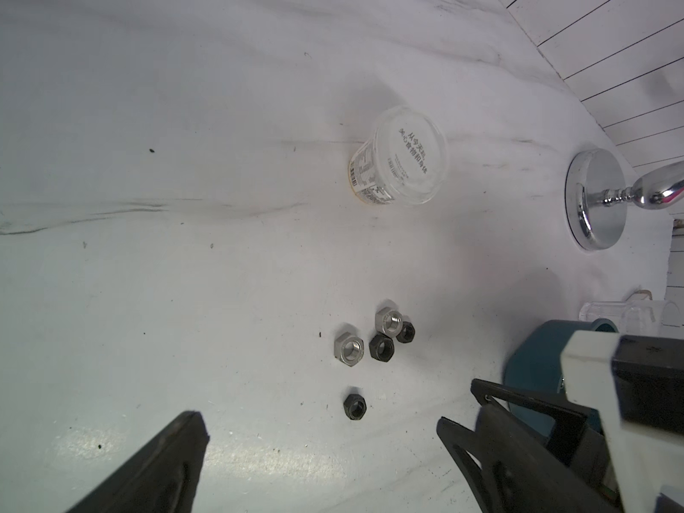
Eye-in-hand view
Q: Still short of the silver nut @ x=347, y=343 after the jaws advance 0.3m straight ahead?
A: no
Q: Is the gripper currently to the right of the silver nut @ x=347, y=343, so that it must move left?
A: no
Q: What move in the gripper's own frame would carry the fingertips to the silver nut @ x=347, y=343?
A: right: 0.015m, down: 0.092m, forward: 0.136m
